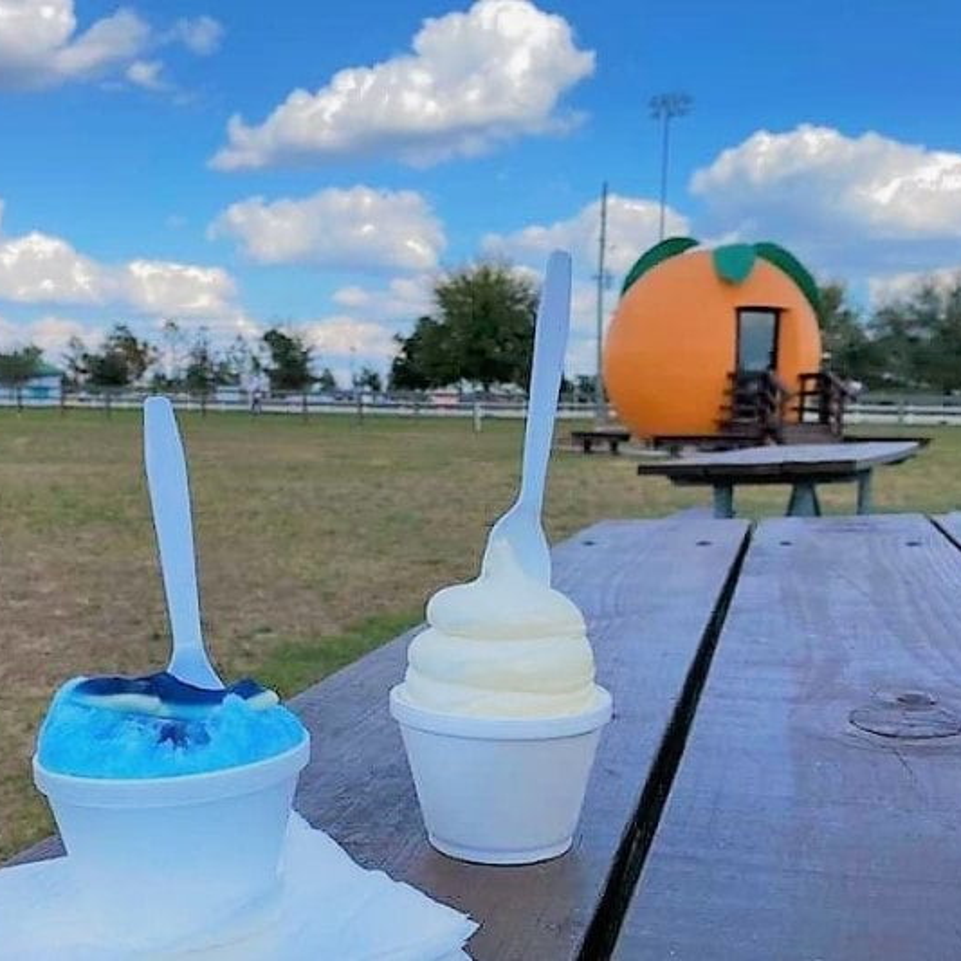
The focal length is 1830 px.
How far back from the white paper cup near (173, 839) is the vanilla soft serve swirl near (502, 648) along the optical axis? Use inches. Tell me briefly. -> Close to 5.2 inches.
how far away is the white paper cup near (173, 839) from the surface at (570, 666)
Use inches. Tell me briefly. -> Somewhere around 7.5 inches.
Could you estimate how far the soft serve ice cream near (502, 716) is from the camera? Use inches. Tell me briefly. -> 27.2 inches from the camera.
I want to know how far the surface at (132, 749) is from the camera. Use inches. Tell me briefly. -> It's about 22.5 inches away.
